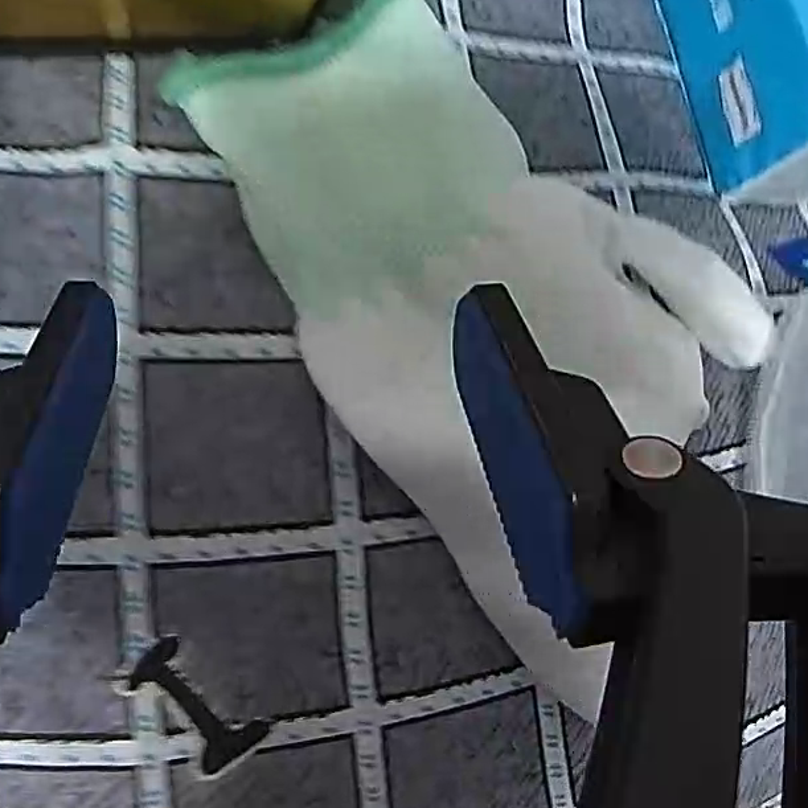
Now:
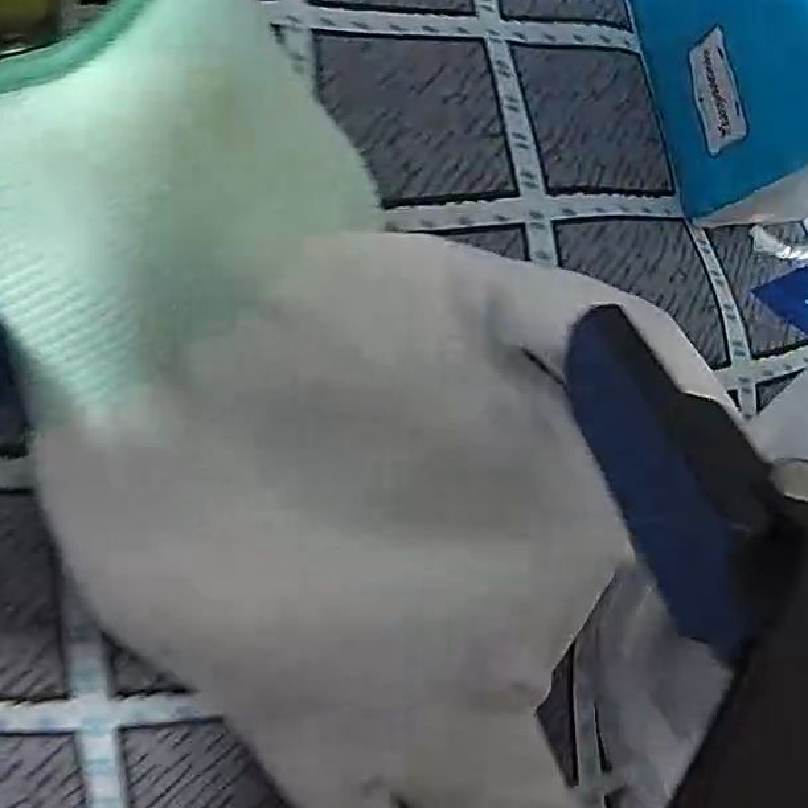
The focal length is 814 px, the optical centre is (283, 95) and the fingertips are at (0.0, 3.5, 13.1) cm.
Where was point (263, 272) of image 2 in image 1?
[467, 210]
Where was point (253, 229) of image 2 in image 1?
[458, 180]
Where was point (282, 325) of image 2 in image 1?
[480, 238]
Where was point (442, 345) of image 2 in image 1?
[582, 265]
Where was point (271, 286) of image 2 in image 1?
[473, 220]
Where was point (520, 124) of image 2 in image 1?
[604, 121]
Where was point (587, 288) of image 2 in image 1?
[667, 233]
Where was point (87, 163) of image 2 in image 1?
[345, 128]
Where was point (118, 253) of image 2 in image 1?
[372, 192]
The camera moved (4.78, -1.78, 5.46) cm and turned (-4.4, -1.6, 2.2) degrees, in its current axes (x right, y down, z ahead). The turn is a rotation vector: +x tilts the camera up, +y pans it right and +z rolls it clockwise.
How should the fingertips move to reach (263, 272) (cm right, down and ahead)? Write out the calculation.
Same point in image 1: (467, 210)
Lens distortion: small
With the camera's turn undone = (467, 210) rotated by (4.4, 1.6, -2.2) degrees = (493, 140)
Shift in x = 493 − 263 = 230 px
Pixels from centre = 493 − 283 = 210 px
Depth = (focal length × move right − pixels from centre × move ahead) ÷ shift = (814 × 4.78 − 210 × 5.46) ÷ 230 = (3890.92 − 1146.6) ÷ 230 = 2744.32 ÷ 230 = 11.9 cm
Right of the camera = (x − centre x) × depth ÷ focal length = (263 − 283) × 11.9 ÷ 814 = -0.3 cm
Down from the camera = (y − centre y) × depth ÷ focal length = (272 − 95) × 11.9 ÷ 814 = 2.6 cm
From the fingertips = (right, down, depth) − fingertips = (-0.3, 2.6, 11.9) − (0.0, 3.5, 13.1) = (-0.3, -0.9, -1.2) cm
If I closed now, would that point be between the fingertips? maybe
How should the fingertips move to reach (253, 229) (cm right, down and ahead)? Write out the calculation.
Same point in image 1: (458, 180)
Lens distortion: small
With the camera's turn undone = (458, 180) rotated by (4.4, 1.6, -2.2) degrees = (483, 110)
Shift in x = 483 − 253 = 230 px
Pixels from centre = 483 − 283 = 200 px
Depth = (focal length × move right − pixels from centre × move ahead) ÷ shift = (814 × 4.78 − 200 × 5.46) ÷ 230 = (3890.92 − 1092) ÷ 230 = 2798.92 ÷ 230 = 12.2 cm
Right of the camera = (x − centre x) × depth ÷ focal length = (253 − 283) × 12.2 ÷ 814 = -0.4 cm
Down from the camera = (y − centre y) × depth ÷ focal length = (229 − 95) × 12.2 ÷ 814 = 2.0 cm
From the fingertips = (right, down, depth) − fingertips = (-0.4, 2.0, 12.2) − (0.0, 3.5, 13.1) = (-0.4, -1.5, -0.9) cm
If I closed now, would that point be between the fingertips? maybe
